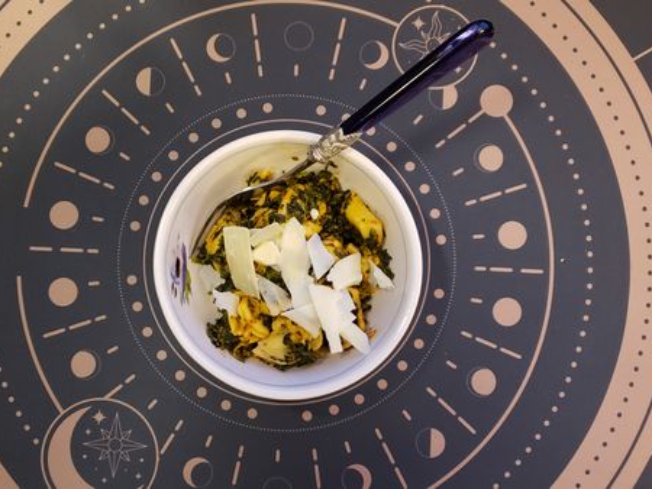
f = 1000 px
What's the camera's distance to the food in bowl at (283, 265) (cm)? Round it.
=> around 52 centimeters
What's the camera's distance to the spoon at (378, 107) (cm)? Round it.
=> around 50 centimeters
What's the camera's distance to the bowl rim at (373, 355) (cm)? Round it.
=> around 52 centimeters
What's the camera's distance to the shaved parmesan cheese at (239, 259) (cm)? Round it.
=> around 52 centimeters
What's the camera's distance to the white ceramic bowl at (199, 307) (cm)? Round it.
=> around 56 centimeters
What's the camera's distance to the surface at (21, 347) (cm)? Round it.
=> around 60 centimeters
